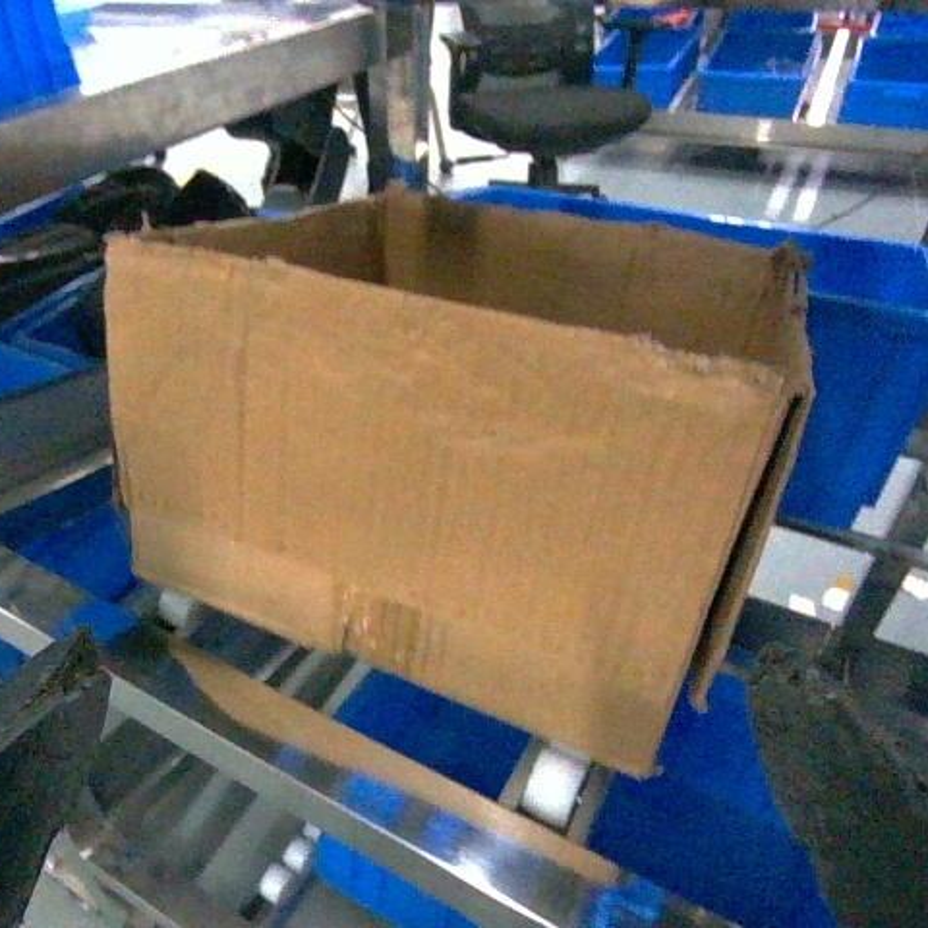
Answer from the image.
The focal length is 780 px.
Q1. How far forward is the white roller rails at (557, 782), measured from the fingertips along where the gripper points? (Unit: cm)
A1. Approximately 16.5 cm.

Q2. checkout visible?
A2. No.

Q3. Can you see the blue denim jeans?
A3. No.

